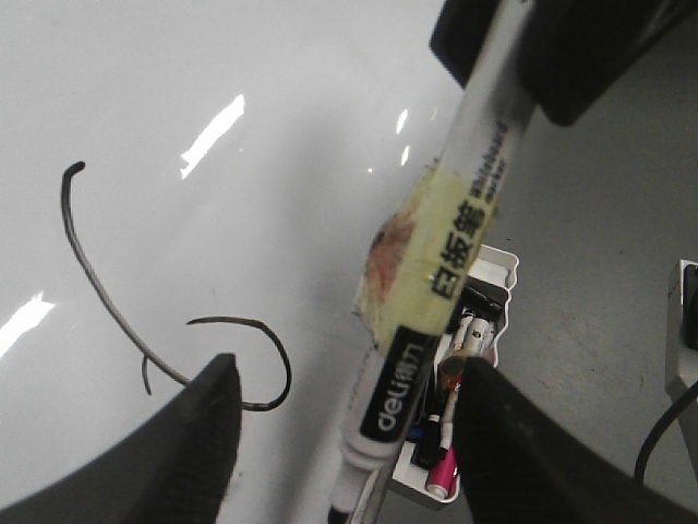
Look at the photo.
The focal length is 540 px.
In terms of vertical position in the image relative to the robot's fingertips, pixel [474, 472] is further down.
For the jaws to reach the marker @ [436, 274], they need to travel 1 inch to the right, 1 inch up and 0 inches forward.
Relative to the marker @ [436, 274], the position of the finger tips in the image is lower.
